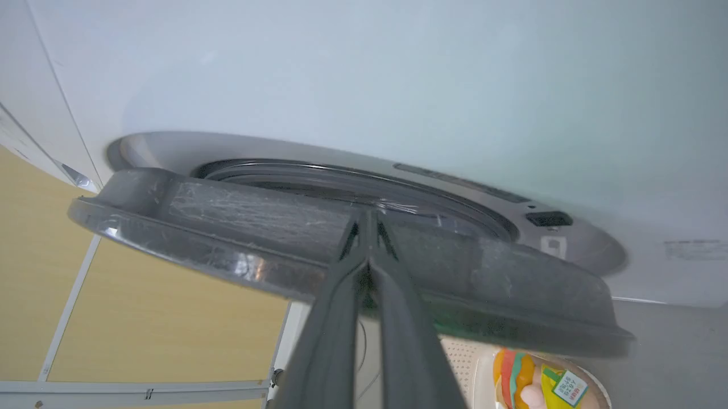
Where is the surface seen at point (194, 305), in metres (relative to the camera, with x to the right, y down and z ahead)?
(-0.607, 0.383, 1.007)

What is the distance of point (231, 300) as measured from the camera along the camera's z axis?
1.07 meters

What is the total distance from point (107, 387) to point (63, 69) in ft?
4.08

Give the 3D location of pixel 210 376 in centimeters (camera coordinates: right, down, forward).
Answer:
(-57.5, 66.9, 104.3)

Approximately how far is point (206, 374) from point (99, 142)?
1.19m

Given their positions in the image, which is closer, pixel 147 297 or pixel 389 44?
pixel 389 44

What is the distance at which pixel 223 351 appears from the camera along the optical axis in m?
1.06

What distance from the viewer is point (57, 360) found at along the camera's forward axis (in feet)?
2.62

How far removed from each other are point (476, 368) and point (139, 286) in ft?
3.43

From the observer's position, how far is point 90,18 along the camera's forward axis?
0.08 meters

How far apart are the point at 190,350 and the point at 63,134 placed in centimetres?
111.2

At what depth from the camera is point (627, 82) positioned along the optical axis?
0.06 m

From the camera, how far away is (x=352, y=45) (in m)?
0.07

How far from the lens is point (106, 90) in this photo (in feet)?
0.36

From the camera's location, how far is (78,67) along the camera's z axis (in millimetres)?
99

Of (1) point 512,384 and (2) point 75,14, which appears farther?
(1) point 512,384

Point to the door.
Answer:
(238, 221)

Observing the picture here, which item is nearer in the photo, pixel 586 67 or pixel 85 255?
pixel 586 67
